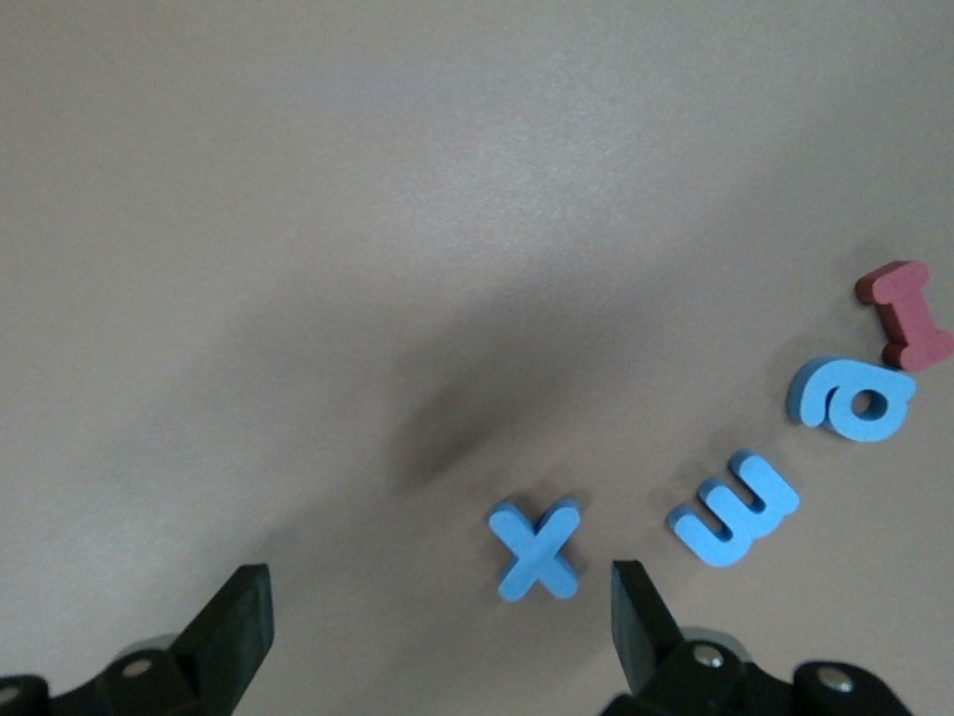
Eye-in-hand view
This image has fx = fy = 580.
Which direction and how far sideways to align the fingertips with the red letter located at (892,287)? My estimate is 0.135 meters right.
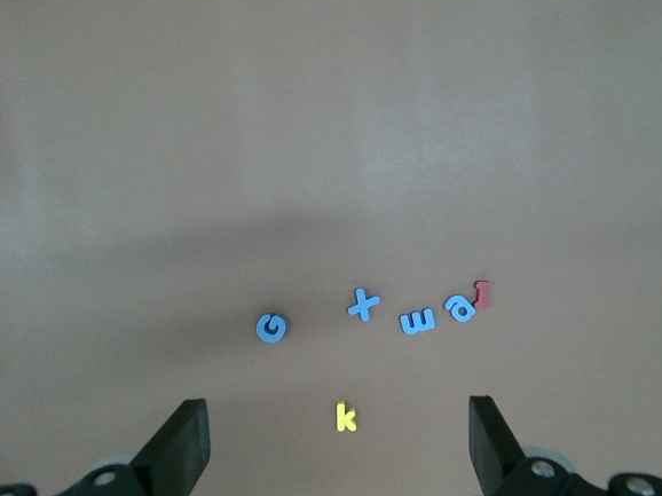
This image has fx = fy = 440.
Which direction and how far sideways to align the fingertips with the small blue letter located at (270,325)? My estimate is 0.096 meters left.
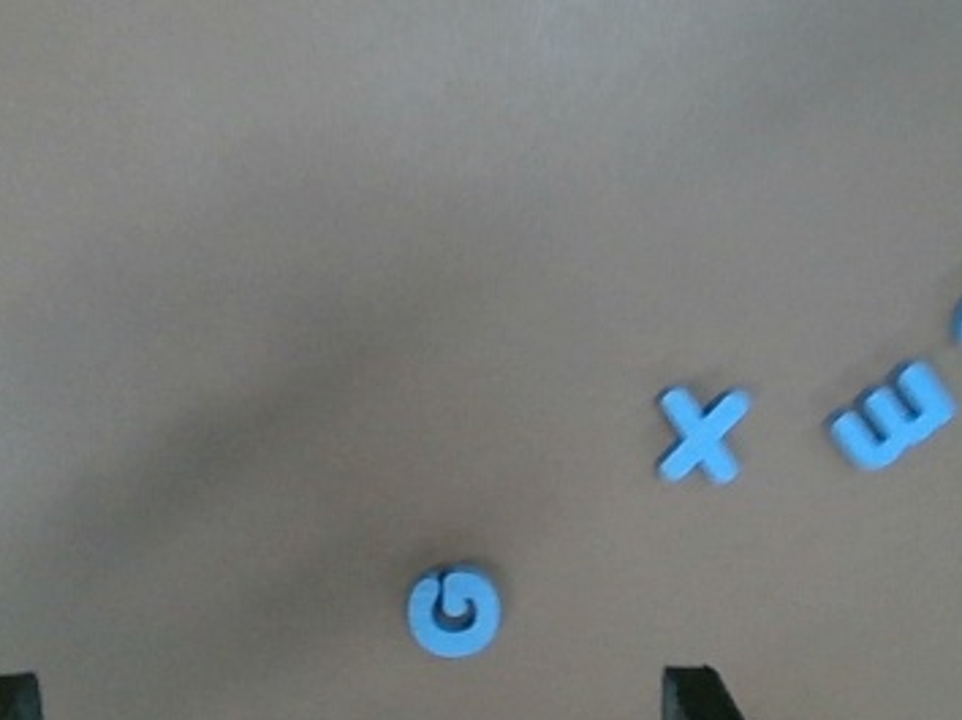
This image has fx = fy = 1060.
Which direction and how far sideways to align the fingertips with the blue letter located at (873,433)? My estimate is 0.169 meters right.
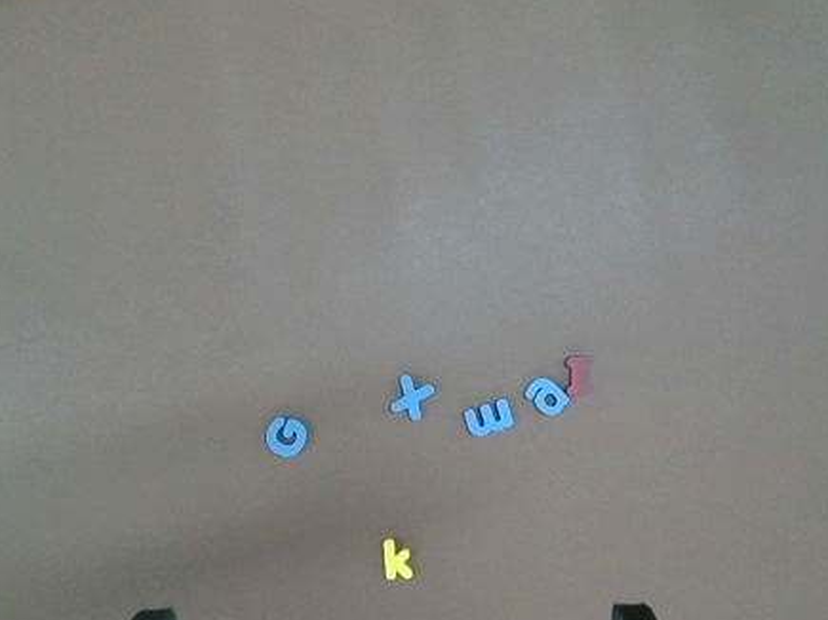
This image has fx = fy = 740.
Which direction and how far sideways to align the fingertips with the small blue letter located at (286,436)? My estimate is 0.114 meters left.
